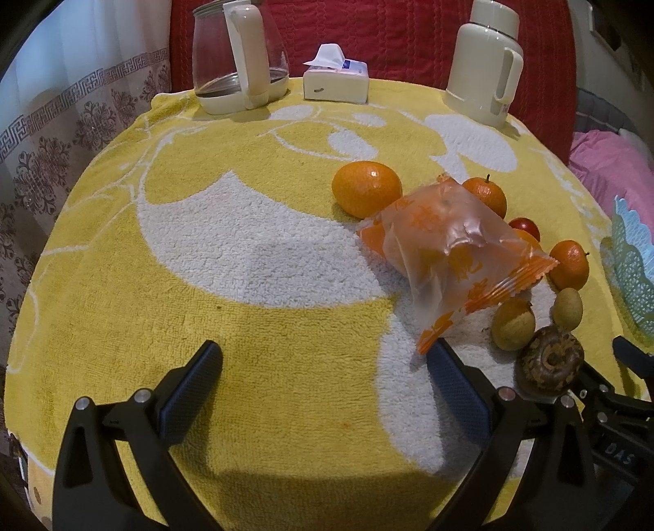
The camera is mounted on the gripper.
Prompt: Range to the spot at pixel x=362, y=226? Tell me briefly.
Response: Measured from the camera, the spot at pixel x=362, y=226 is 14.5 centimetres away.

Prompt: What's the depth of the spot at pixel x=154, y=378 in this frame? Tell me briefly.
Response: The z-distance from the camera to the spot at pixel x=154, y=378 is 10.0 centimetres.

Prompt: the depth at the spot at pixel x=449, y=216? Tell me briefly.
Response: The camera is separated from the spot at pixel x=449, y=216 by 10.0 centimetres.

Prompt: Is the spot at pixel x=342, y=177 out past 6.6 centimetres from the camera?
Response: yes

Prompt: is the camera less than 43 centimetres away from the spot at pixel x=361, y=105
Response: yes

